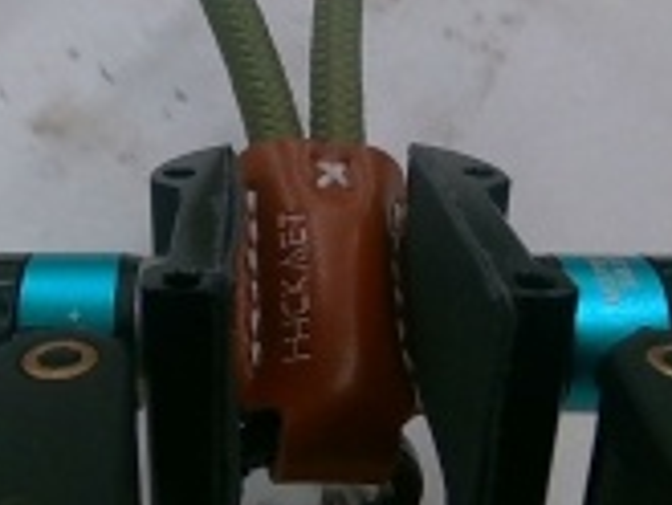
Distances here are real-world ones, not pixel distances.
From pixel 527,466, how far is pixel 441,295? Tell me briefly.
The distance separating pixel 527,466 and pixel 441,295 is roughly 19 mm.
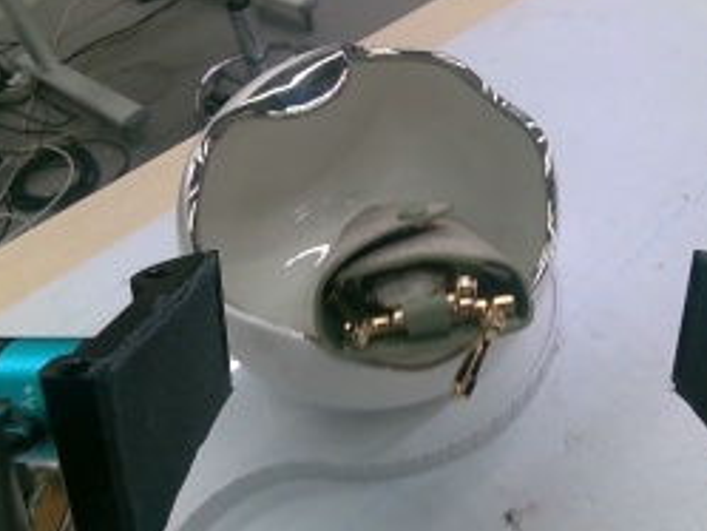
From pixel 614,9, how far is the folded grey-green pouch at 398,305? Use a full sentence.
The distance separating pixel 614,9 and the folded grey-green pouch at 398,305 is roughly 360 mm.
